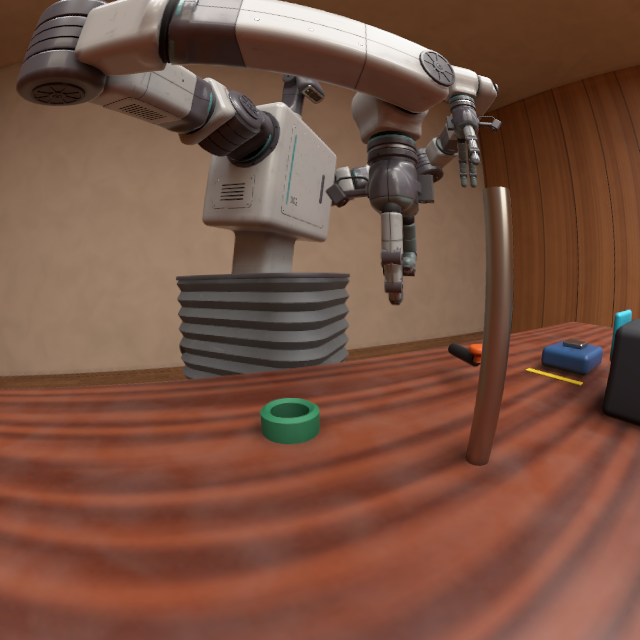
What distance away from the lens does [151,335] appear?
288.3 centimetres

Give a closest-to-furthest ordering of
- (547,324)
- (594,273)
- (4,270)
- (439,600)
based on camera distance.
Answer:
(439,600) → (4,270) → (594,273) → (547,324)

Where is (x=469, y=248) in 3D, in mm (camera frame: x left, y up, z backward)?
(-2481, 1187, -4549)

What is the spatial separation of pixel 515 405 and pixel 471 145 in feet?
1.545

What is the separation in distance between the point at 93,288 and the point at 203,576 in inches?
134.43

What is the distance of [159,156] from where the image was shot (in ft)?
8.679

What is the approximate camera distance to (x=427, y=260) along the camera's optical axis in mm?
4195

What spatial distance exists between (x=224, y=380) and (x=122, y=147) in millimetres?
3504

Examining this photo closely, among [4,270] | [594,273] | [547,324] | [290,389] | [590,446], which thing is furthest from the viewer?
[547,324]

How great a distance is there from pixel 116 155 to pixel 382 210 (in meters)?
3.534

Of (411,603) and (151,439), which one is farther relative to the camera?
(151,439)

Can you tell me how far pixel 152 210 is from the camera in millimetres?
2719

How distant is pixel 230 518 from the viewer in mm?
134

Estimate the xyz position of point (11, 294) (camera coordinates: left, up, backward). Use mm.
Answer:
(3405, 281, -2119)

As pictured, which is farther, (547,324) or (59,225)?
(547,324)

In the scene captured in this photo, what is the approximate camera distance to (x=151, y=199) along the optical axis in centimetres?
269.5

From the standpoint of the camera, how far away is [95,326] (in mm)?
2614

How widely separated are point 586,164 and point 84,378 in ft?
22.351

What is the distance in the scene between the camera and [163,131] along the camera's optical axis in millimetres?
2605

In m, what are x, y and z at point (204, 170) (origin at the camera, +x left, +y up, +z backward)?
(1.253, 1.622, -2.872)

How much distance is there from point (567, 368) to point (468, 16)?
13.672 feet

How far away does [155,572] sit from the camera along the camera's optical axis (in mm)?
88

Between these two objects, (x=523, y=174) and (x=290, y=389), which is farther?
(x=523, y=174)
